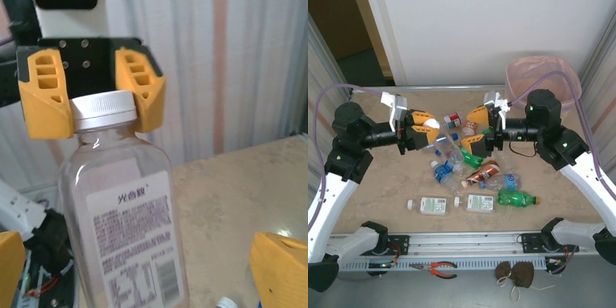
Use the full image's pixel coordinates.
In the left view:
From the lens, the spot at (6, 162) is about 74 centimeters away.
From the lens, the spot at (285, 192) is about 66 centimeters away.
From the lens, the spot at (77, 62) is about 19 centimeters away.
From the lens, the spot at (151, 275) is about 16 centimeters away.
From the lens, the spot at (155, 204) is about 15 centimeters away.
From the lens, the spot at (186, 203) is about 67 centimeters away.
